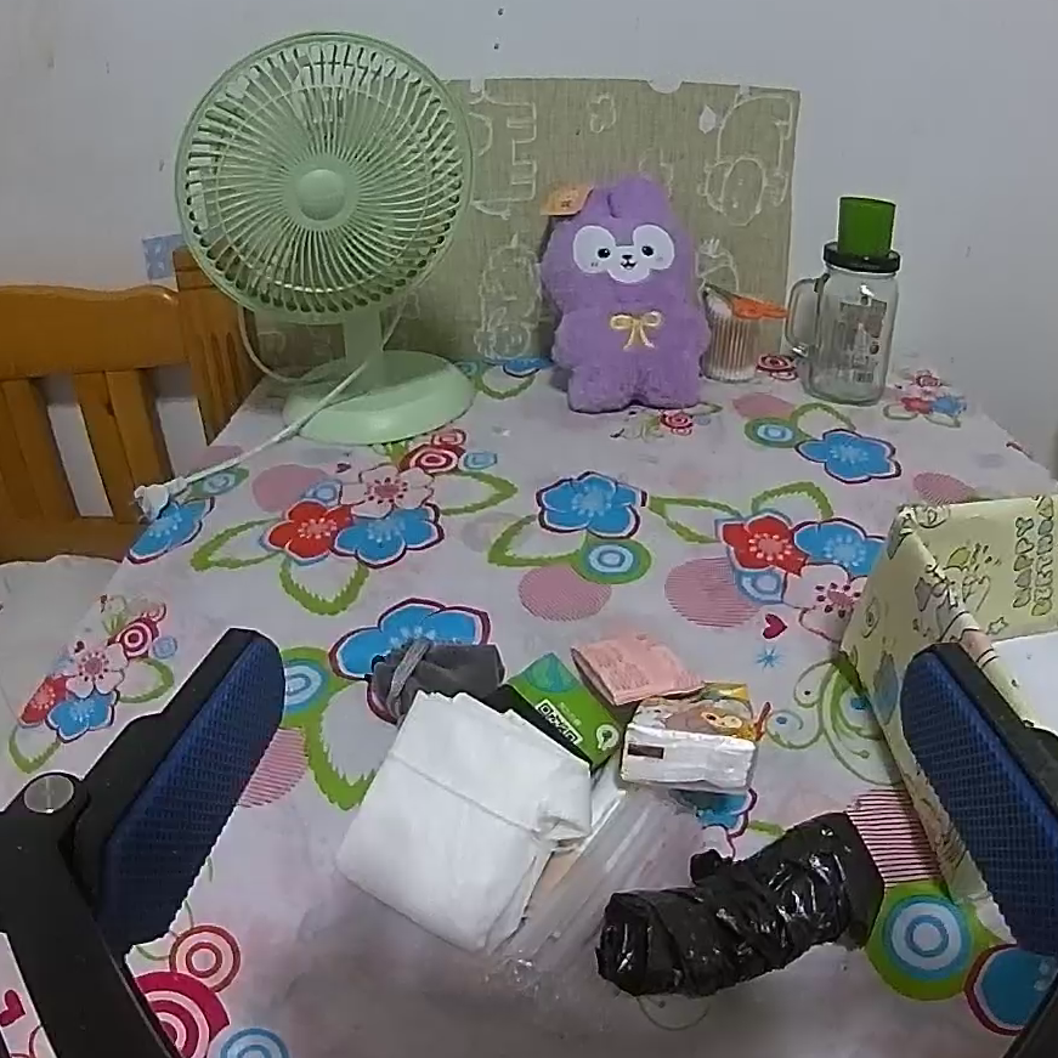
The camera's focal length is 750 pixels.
Comparing the real sizes of the purple plush toy at (617, 267) and the white cloth at (469, 804), the larger is the purple plush toy.
Toward the pink packet at (631, 667), the purple plush toy at (617, 267) must move in the image in this vertical direction: down.
direction to move the green packet at (556, 700) to reach the black plastic bag at (813, 887), left or right: right
Which way the black plastic bag at (813, 887) moves to reach the purple plush toy at (617, 267), left or right in the image: left.
Since the black plastic bag at (813, 887) won't move, the white cloth at (469, 804) must go to the right in the image to meet it.
